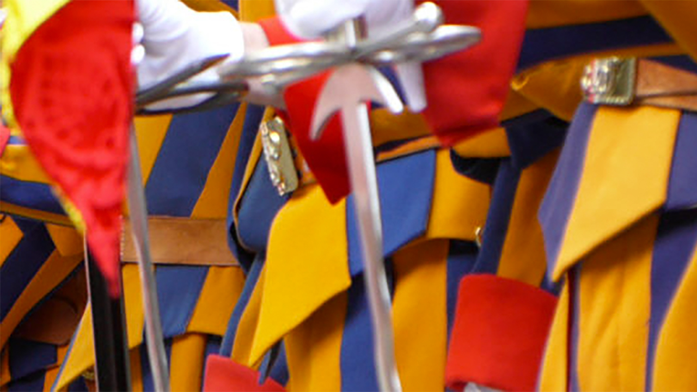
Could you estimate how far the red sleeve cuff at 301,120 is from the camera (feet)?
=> 7.0 feet
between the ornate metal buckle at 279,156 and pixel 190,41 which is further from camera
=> the ornate metal buckle at 279,156
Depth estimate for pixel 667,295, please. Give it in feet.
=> 7.0 feet
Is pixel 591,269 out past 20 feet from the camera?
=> nope
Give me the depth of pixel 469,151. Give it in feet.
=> 8.2 feet
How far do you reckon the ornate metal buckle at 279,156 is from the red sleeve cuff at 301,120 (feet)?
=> 2.3 feet
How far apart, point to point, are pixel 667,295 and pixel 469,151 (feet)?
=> 1.4 feet
